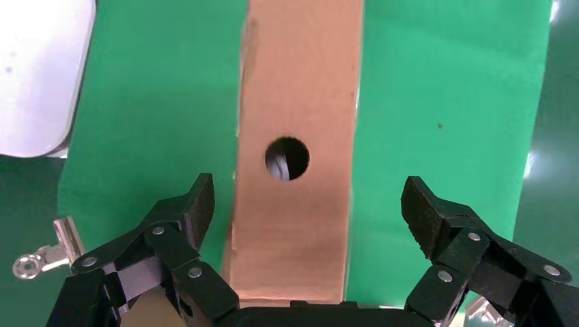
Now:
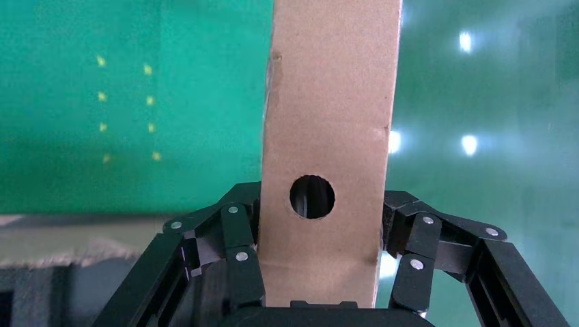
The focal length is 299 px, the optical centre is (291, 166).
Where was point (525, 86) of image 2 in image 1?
out of view
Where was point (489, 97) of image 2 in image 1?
out of view
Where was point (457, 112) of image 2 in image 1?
out of view
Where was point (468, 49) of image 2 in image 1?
out of view
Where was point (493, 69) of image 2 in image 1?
out of view
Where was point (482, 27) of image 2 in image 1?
out of view
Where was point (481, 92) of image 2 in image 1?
out of view
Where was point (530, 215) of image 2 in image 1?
out of view
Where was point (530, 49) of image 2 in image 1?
out of view
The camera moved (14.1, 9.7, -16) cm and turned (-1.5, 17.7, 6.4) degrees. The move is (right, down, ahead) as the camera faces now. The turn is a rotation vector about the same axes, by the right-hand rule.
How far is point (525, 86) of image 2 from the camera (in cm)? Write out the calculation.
Match in image 1: out of view, so can't triangulate
Estimated depth ≈ 94.2 cm
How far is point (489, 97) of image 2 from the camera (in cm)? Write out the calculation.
Match in image 1: out of view, so can't triangulate
Estimated depth ≈ 88.3 cm
